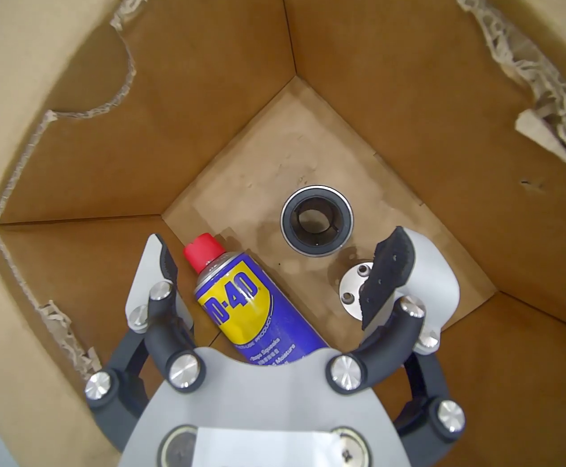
(1) Depth estimate for the small silver disc at (351, 287), please. I need it in centimeters.
Solution: 20 cm.
(2) Depth to the surface at (273, 212), please. I need it in centimeters.
Solution: 23 cm.
(3) Who's closer to the camera, the surface at (464, 407) or the surface at (410, 272)?
Solution: The surface at (410, 272).
